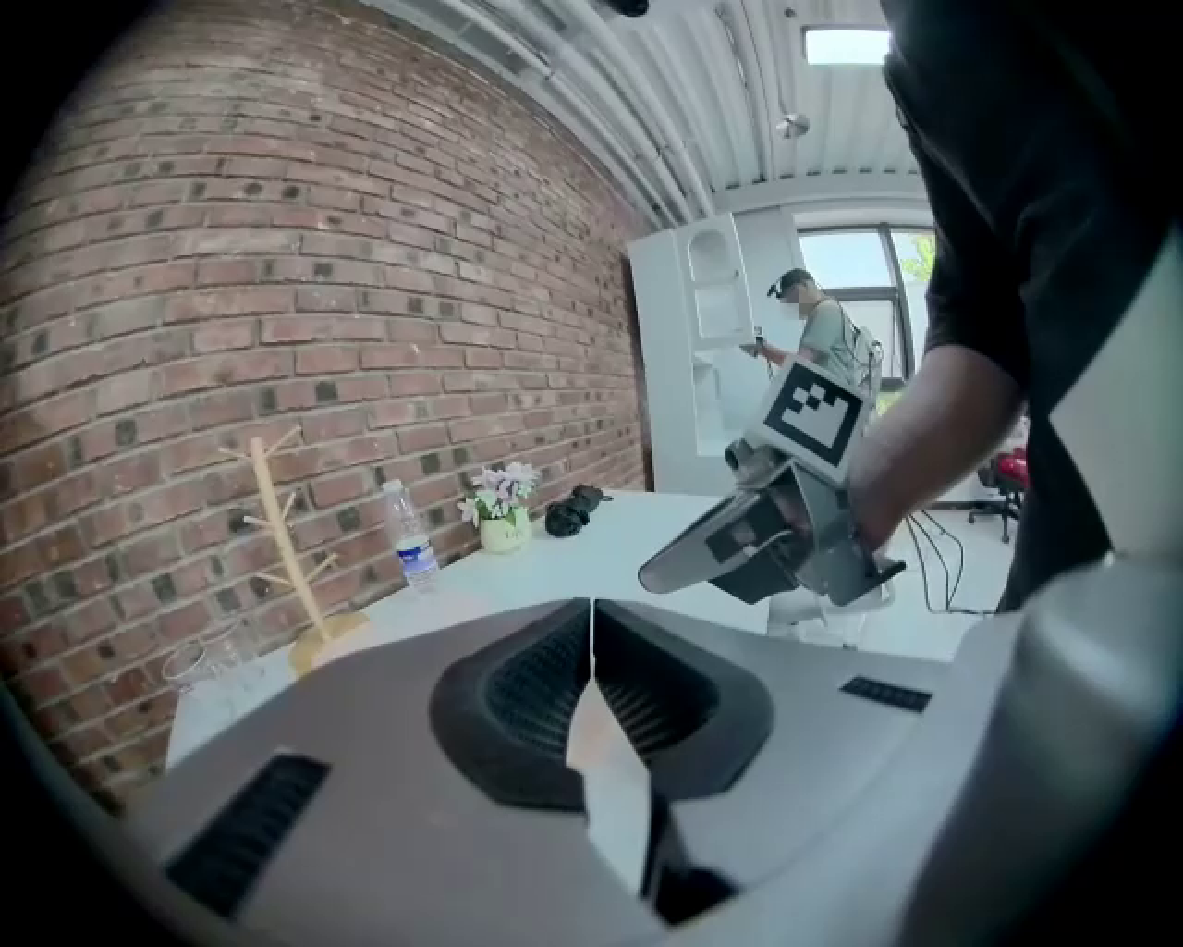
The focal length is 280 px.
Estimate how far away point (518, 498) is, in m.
0.63
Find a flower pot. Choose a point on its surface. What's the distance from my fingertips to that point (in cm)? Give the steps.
Where the fingertips would meet: at (609, 596), depth ≈ 11.0 cm
Flower pot: at (507, 533), depth ≈ 61.7 cm
Forward = object depth - fingertip depth = 61.7 - 11.0 = 50.7 cm
Right of the fingertips ≈ -19.8 cm
Down from the fingertips ≈ 9.8 cm
Distance = √(forward² + right² + down²) = √(50.7² + (-19.8)² + 9.8²) = 55.3 cm
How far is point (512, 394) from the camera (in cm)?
76.3
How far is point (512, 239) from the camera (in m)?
0.72
